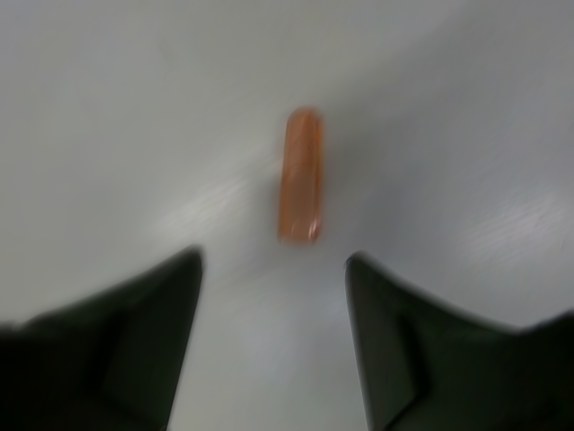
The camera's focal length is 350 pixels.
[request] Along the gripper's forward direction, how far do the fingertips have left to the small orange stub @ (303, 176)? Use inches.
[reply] Still 3.2 inches.
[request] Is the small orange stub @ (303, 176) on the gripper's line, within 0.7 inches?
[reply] no
